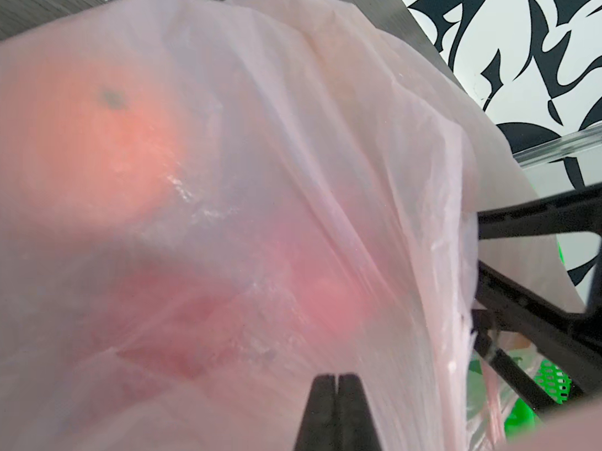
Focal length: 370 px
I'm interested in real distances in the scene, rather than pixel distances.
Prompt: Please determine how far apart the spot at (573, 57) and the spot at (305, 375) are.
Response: ~805 mm

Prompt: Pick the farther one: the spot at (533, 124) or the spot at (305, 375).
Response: the spot at (533, 124)

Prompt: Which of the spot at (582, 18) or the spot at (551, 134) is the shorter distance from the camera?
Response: the spot at (582, 18)

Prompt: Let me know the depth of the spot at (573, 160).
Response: ~838 mm

